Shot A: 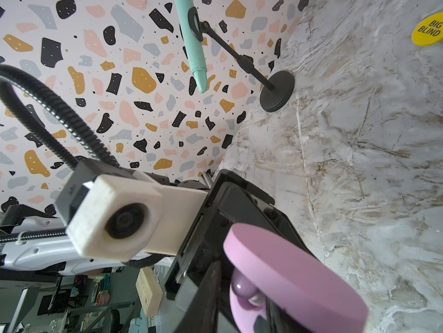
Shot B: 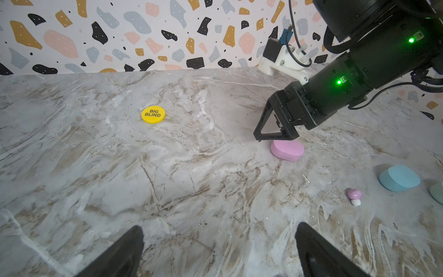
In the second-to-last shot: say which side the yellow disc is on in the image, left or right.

right

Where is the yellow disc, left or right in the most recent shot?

left

